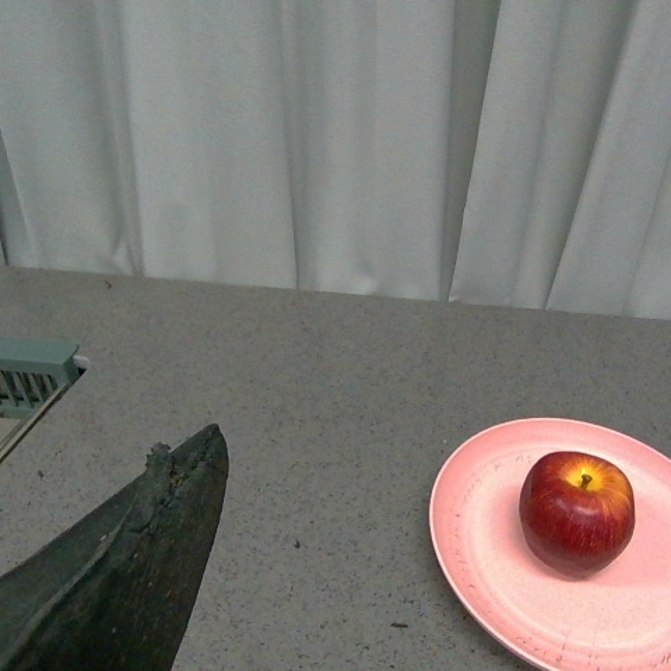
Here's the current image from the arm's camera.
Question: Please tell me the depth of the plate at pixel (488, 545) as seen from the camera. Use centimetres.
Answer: 40.7

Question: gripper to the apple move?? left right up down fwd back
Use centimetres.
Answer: right: 10.3, down: 20.4, forward: 17.7

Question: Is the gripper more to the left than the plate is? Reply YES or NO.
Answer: YES

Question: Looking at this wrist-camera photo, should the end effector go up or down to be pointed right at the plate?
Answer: down

